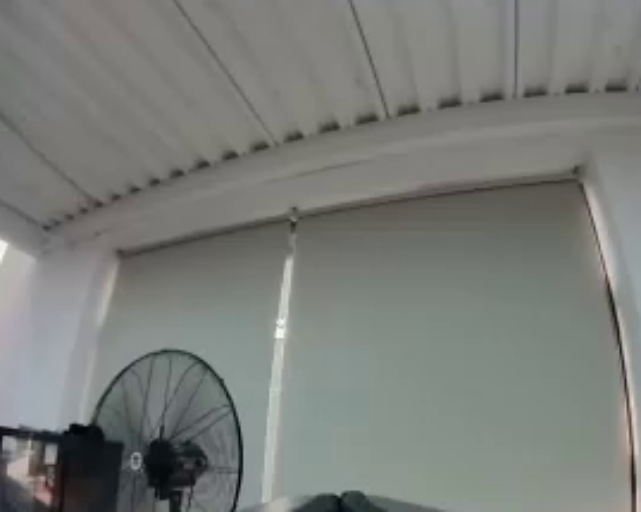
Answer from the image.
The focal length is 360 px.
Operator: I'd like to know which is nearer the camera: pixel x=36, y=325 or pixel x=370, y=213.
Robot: The nearer one is pixel x=370, y=213.
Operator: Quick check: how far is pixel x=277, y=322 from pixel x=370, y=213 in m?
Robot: Close to 0.93 m.
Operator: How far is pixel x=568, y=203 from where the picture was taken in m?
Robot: Pixel x=568, y=203 sits about 1.90 m away.
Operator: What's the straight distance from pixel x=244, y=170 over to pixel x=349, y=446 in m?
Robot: Around 1.95 m.
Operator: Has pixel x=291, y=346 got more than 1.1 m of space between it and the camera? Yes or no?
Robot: yes
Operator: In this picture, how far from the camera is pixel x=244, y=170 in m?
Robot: 2.57 m, roughly.
